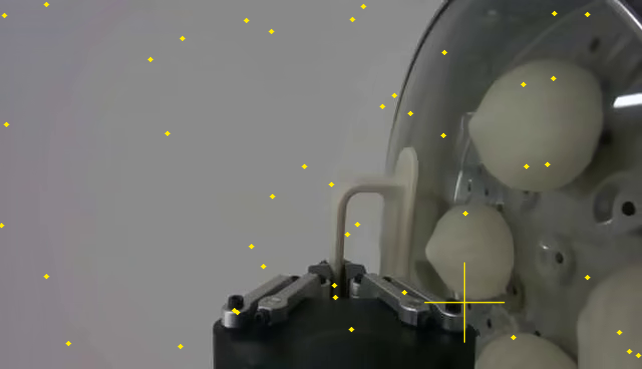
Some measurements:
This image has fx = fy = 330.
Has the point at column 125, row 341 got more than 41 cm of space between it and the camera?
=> Yes.
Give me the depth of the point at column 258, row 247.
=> 52.1 cm.
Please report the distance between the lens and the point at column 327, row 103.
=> 50.6 cm.
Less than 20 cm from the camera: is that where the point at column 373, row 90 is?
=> No.
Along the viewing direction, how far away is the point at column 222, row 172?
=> 50.5 cm.
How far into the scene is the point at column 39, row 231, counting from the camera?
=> 48.5 cm.
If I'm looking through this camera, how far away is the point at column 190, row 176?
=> 50.1 cm.
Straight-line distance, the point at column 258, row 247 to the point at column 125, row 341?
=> 25.9 cm.
